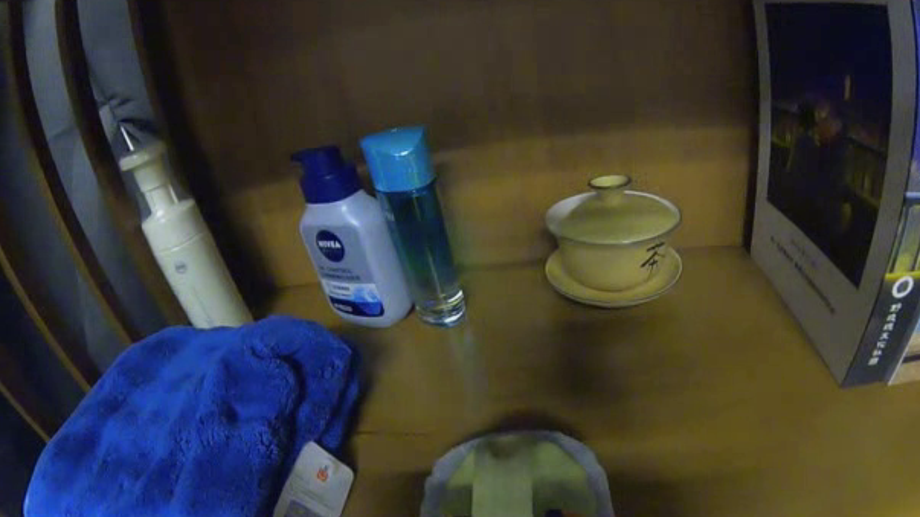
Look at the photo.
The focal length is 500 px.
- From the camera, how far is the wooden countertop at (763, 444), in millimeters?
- about 206 mm
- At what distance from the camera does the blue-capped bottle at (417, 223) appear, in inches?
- about 10.9 in
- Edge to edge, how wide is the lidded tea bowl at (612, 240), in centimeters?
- about 7.0 cm
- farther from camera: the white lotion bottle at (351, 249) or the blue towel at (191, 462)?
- the white lotion bottle
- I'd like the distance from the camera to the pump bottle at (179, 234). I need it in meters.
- about 0.277 m
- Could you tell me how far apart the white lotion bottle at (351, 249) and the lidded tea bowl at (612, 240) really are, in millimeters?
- about 155 mm
